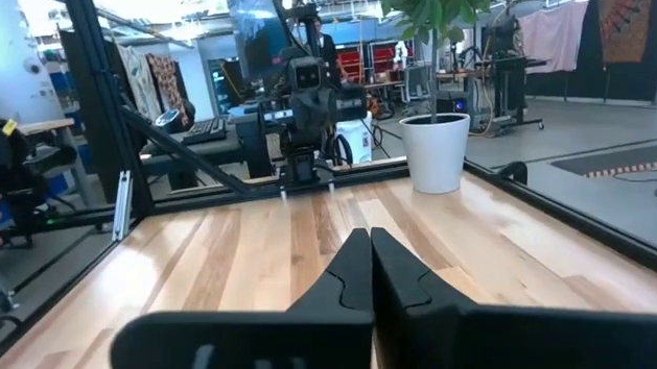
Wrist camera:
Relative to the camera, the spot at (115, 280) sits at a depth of 0.498 metres.
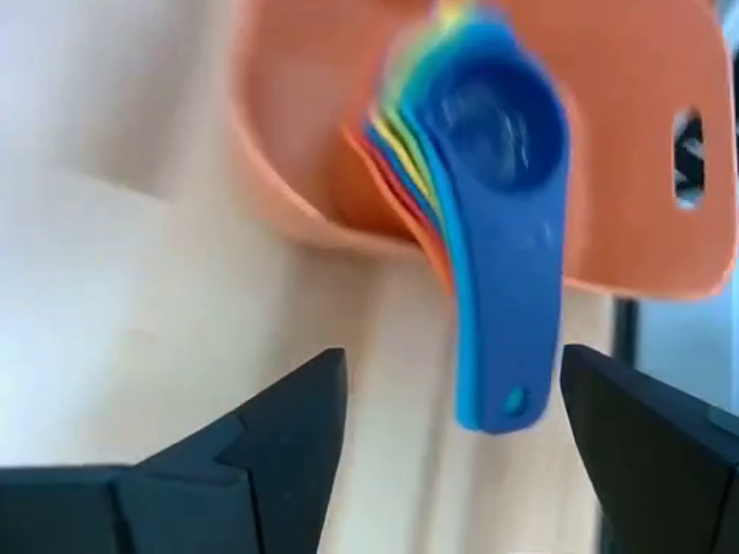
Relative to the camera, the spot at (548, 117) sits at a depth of 0.172 metres.
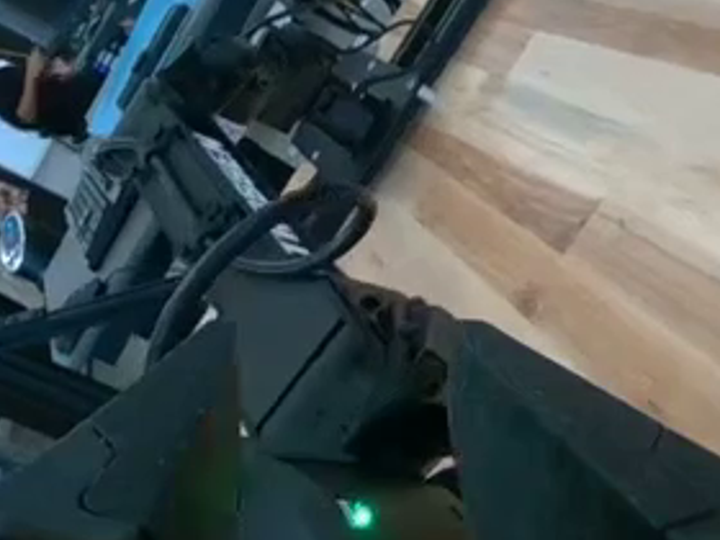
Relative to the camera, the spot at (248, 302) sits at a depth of 0.273 metres.
